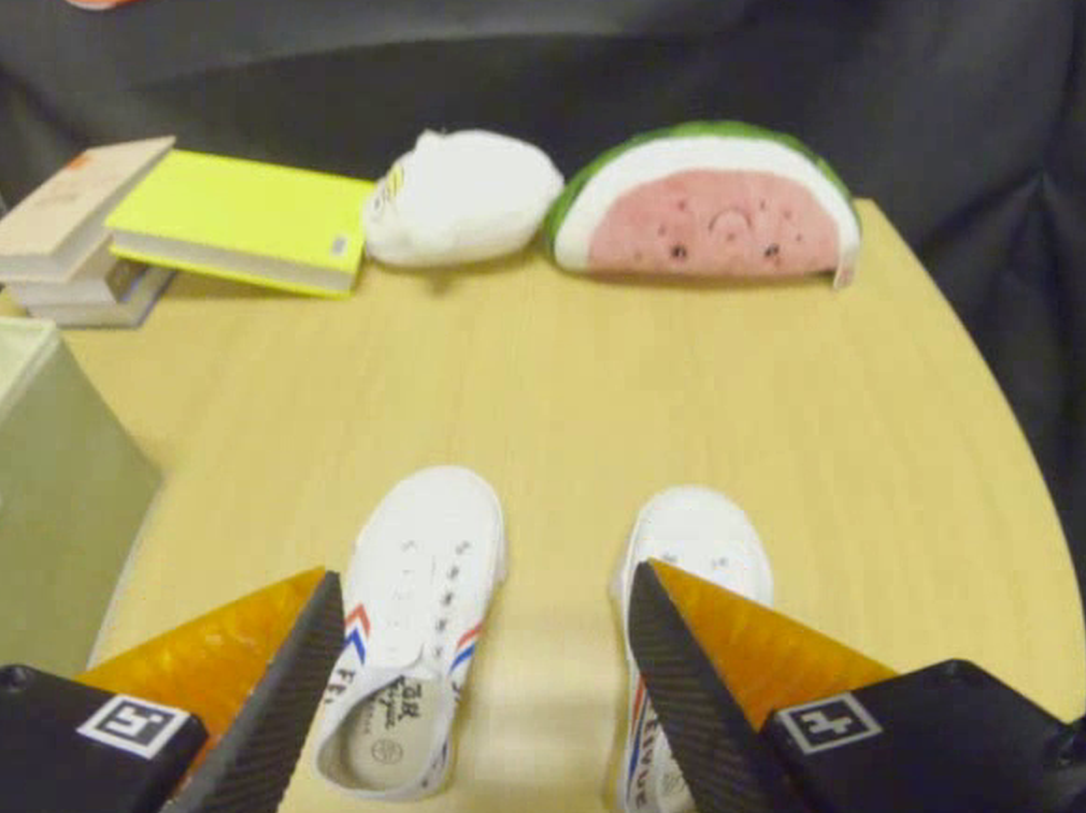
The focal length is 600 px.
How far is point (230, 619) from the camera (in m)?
0.107
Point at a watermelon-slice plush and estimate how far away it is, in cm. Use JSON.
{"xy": [707, 202], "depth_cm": 47.1}
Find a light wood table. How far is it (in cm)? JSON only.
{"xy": [885, 445], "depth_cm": 34.8}
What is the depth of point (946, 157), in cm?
61.8
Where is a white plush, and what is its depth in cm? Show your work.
Location: (462, 199)
Edge pixels: (364, 204), (560, 194)
Size in the image = sqrt((560 - 364)^2 + (204 - 194)^2) = 196 px
Real size ≈ 18.2 cm
Distance from the camera = focal length * real size / size in the image = 600 * 18.2 / 196 = 55.7 cm
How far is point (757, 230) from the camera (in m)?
0.479
